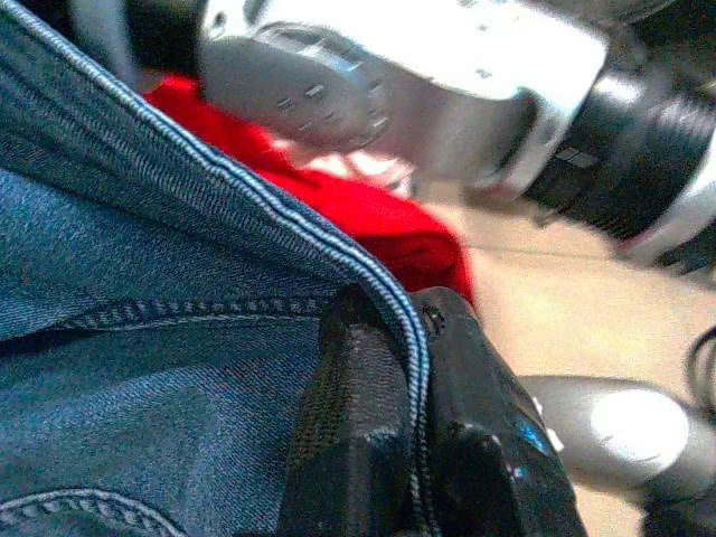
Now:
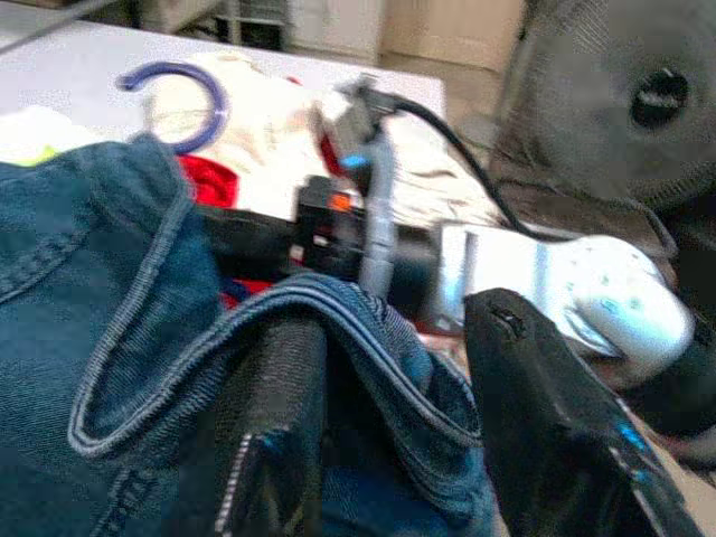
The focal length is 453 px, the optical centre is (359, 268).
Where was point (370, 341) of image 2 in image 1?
moved
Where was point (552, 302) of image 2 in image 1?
[554, 31]
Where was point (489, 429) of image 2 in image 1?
on the gripper
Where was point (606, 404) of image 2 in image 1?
on the gripper
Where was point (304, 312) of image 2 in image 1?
on the gripper
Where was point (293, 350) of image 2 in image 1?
on the gripper
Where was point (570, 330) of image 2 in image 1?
[582, 78]
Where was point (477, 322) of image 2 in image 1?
on the gripper
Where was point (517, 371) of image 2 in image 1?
on the gripper
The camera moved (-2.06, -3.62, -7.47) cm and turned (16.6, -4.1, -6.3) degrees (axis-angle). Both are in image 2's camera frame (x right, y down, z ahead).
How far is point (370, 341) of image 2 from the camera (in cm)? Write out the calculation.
Match in image 1: it moved, so can't triangulate
Estimated depth ≈ 9.3 cm
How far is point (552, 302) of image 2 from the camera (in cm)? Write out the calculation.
Match in image 1: (554, 31)
Lens distortion: small
Corrected for the turn = (554, 31) rotated by (-16.6, 4.1, 6.3) degrees = (590, 197)
Shift in y = 197 − 302 = -105 px
Pixels from centre = 197 − 268 = -71 px
Depth = (focal length × move down − pixels from centre × move ahead) / shift = (453 × (-3.62) − (-71) × (-7.47)) / (-105) = (-1639.86 − 530.37) / (-105) = -2170.23 / (-105) = 20.7 cm
